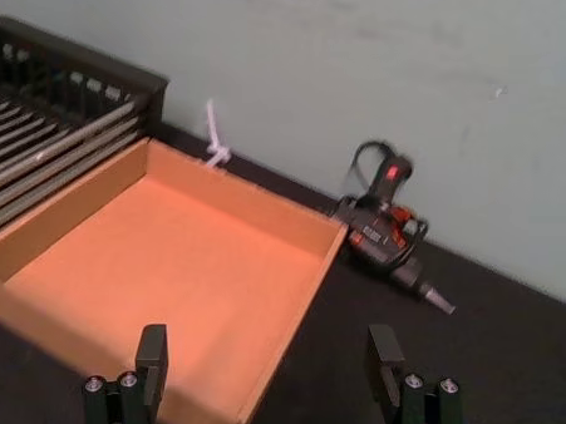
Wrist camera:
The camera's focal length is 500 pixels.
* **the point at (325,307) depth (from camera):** 38.9 cm
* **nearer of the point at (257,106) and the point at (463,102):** the point at (463,102)
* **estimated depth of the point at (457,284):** 44.9 cm
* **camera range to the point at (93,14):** 54.5 cm
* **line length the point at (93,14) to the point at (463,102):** 41.2 cm
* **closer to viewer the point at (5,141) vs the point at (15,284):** the point at (15,284)
